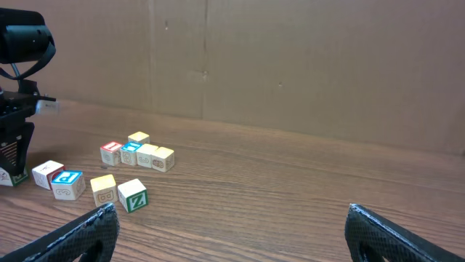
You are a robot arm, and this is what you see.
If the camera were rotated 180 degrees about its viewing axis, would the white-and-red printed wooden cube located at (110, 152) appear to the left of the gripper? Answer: no
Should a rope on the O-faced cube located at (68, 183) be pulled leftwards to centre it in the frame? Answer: no
